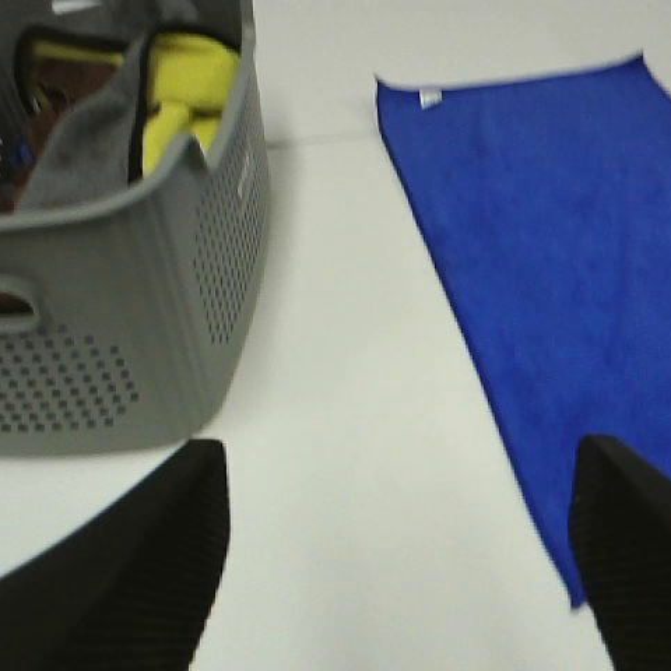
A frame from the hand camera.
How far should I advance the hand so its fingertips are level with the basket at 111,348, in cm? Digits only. 25.5
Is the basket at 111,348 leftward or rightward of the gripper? left
